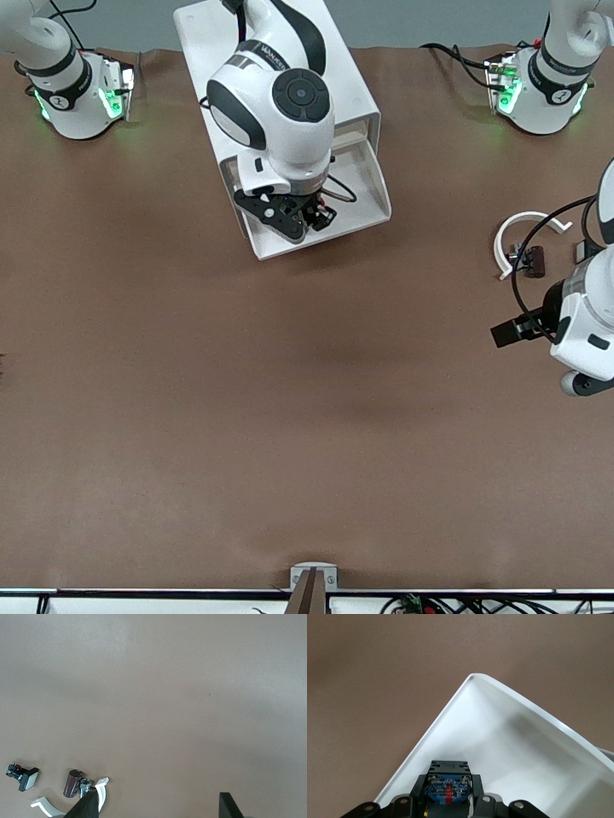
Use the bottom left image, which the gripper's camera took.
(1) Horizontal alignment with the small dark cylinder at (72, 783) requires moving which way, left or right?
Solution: left
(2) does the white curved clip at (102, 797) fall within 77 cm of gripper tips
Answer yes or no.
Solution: yes
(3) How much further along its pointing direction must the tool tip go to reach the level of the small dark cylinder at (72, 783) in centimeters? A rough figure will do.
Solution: 30 cm
